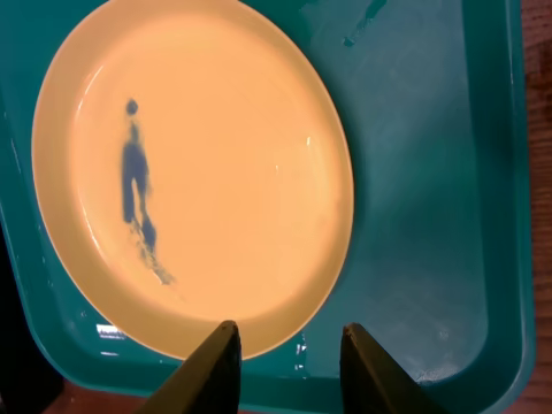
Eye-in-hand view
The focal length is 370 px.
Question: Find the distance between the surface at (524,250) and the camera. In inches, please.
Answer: ~5.3 inches

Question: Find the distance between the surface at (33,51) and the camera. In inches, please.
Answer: ~9.0 inches

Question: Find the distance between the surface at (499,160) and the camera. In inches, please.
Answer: ~5.5 inches

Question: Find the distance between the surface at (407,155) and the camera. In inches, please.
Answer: ~6.3 inches

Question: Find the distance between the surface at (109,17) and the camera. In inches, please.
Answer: ~7.3 inches

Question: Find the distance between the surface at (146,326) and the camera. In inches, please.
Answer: ~9.0 inches

